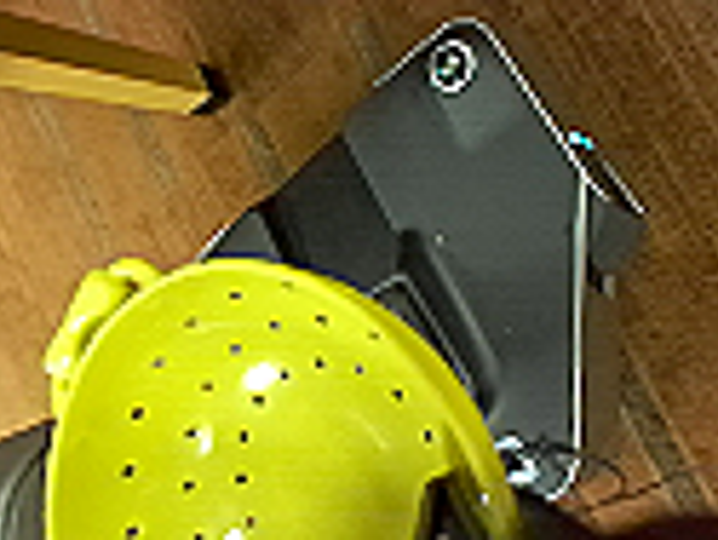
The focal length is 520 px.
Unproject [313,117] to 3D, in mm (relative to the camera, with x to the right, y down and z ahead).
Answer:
(-89, -302, 1034)

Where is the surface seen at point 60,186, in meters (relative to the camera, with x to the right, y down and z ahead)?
(-0.829, -0.233, 1.507)

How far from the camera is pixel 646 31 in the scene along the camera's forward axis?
715mm

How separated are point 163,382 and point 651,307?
31.11 inches

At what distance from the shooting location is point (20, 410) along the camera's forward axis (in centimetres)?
185.4

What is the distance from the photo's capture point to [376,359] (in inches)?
6.43

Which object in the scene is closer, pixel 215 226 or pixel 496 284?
pixel 496 284

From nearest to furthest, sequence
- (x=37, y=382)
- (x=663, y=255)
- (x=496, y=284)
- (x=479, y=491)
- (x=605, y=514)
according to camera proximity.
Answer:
(x=479, y=491) < (x=496, y=284) < (x=663, y=255) < (x=605, y=514) < (x=37, y=382)

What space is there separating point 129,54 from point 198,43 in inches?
9.88

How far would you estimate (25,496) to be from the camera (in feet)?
0.69

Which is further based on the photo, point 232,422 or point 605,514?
point 605,514

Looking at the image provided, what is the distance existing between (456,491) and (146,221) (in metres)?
1.34

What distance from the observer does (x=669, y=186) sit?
2.400ft

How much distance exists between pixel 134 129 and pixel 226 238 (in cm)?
64.9

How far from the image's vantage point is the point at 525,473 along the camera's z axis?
1.847 ft

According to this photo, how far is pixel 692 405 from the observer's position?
76.1 centimetres

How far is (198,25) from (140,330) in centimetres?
116.4

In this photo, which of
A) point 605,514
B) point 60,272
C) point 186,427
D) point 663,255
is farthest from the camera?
point 60,272

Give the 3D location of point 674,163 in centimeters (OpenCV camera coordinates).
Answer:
(45.9, -15.5, 72.4)

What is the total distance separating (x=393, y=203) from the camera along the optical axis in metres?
0.65

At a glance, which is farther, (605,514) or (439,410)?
(605,514)

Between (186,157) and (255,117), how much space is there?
8.98 inches

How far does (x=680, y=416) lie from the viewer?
0.77 meters
